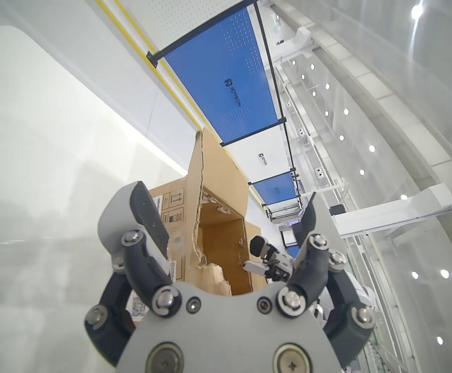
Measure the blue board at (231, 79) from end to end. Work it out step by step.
Physical size ≈ 135.6 cm
Edge pixels: (204, 32), (261, 128)
Size in pixels = √((261 - 204)² + (128 - 32)²) = 112 px
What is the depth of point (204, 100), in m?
2.175
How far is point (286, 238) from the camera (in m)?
6.465
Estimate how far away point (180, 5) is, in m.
1.373
